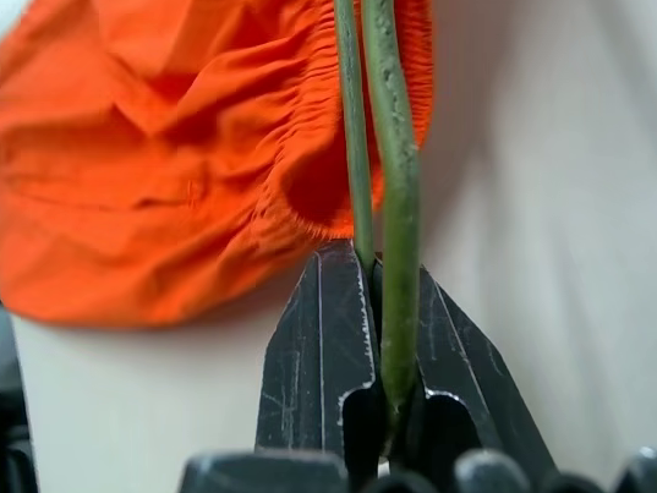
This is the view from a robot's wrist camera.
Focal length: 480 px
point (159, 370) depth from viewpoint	18.3 centimeters
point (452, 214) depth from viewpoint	16.5 centimeters
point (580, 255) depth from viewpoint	15.1 centimeters
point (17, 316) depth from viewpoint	22.0 centimeters
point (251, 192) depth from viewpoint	16.6 centimeters
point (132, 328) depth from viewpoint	19.7 centimeters
